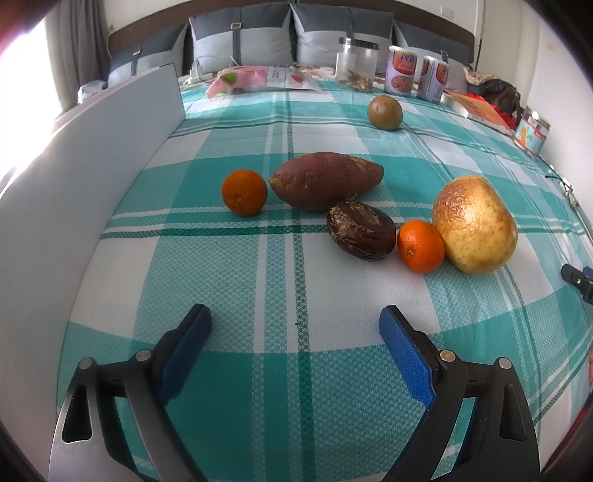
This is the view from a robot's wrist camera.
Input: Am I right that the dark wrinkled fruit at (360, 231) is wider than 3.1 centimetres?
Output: yes
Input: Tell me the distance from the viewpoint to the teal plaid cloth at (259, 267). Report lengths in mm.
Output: approximately 135 millimetres
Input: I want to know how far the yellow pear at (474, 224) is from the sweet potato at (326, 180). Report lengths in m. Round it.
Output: approximately 0.10 metres
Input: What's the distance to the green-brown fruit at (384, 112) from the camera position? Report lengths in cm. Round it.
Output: approximately 24 centimetres
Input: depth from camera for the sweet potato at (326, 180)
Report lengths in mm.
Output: approximately 139 millimetres
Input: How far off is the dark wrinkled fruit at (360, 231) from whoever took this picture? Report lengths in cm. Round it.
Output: approximately 12 centimetres
